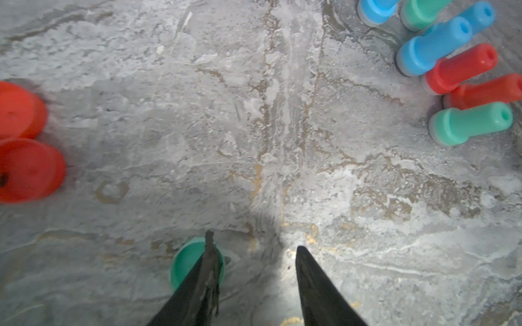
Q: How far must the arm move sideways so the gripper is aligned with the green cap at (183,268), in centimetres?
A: 3.6 centimeters to the left
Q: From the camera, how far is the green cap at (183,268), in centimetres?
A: 9.0 centimeters
